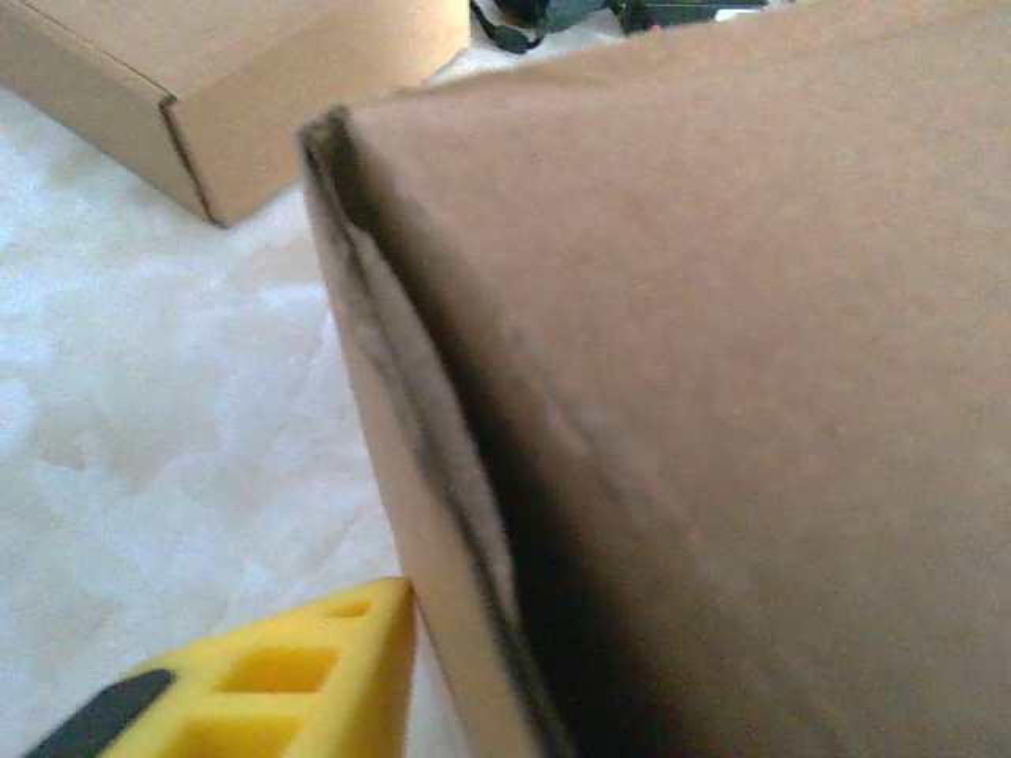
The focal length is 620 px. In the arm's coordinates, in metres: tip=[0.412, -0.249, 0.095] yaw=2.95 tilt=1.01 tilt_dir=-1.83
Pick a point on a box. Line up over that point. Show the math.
Box: at (195, 90)
Where the gripper would land: (468, 674)
Error right in the picture ≈ -0.088 m
Error up in the picture ≈ 0.149 m
Picture right, in the arm's axes = (cos(yaw), sin(yaw)) = (cos(2.95), sin(2.95)) = (-0.982, 0.190)
Picture up, in the arm's axes = (-sin(yaw), cos(yaw)) = (-0.190, -0.982)
Move = error right · picture right + error up · picture up = -0.088 · (-0.982, 0.190) + 0.149 · (-0.190, -0.982) = (0.058, -0.163) m
New position = tip + move = (0.412, -0.249) + (0.058, -0.163) = (0.470, -0.412) m
Length of the move = √(0.058² + (-0.163)²) = 0.173 m
Already lined up (within 0.02 m)? 0.173 ≥ 0.02, so no
